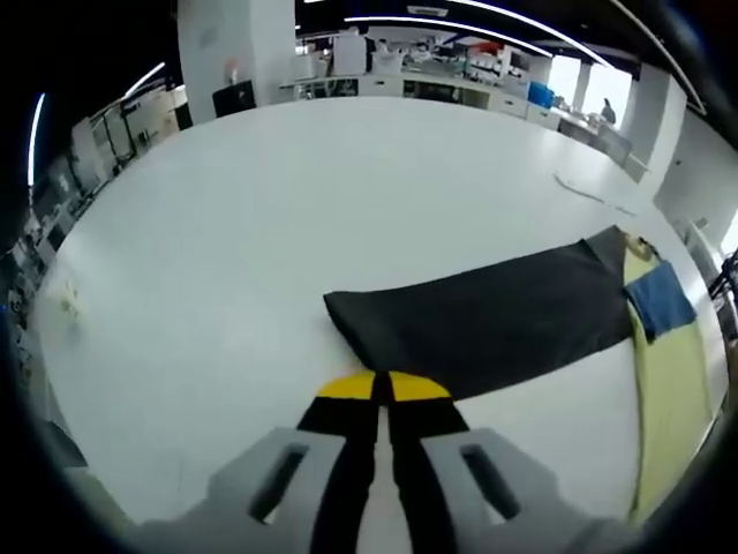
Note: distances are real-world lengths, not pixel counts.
Question: Distance from pixel (206,322) to pixel (573,328)?
Answer: About 32cm.

Question: Can you tell how far pixel (573,328) is from the camera?
Answer: About 16cm.

Question: How far off is pixel (286,180) from whoever took this picture?
Answer: About 31cm.

Question: Find the depth of pixel (345,274).
Answer: About 21cm.

Question: Please identify which of pixel (349,149) and pixel (579,308) is nearest the camera.
Answer: Pixel (579,308).

Question: Is it pixel (206,322) or pixel (236,426) that's farther from the camera?
Answer: Pixel (206,322).

